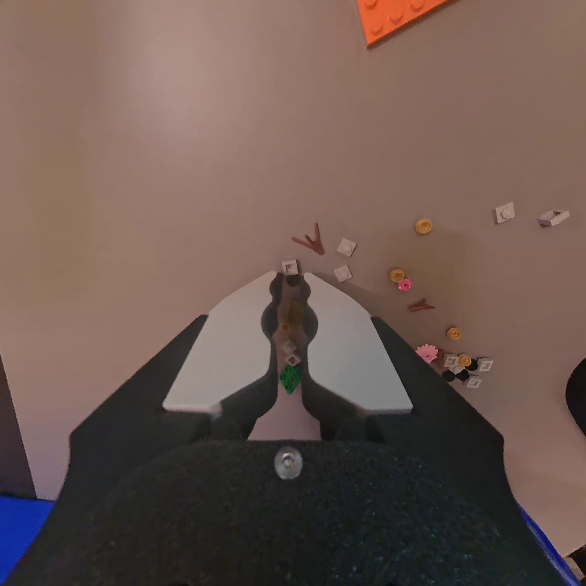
(1) Tell me: point [453, 137] or point [268, 532], which is nearer the camera? Tell me briefly.
Solution: That would be point [268, 532].
(2) depth from camera for point [201, 496]
(in cm) Tell me briefly.
Solution: Close to 4.4 cm.
(3) If I'm looking through this camera, how far away is point [171, 14], in cm? Tell me briefly.
Solution: 10.1 cm from the camera.
(4) how far is point [488, 65] from point [201, 496] in real life
(in cm) Tell me briefly.
Solution: I get 17.6 cm.
(5) How far is point [99, 83] to point [268, 532], in cm? Tell me briefly.
Solution: Looks like 17.2 cm.
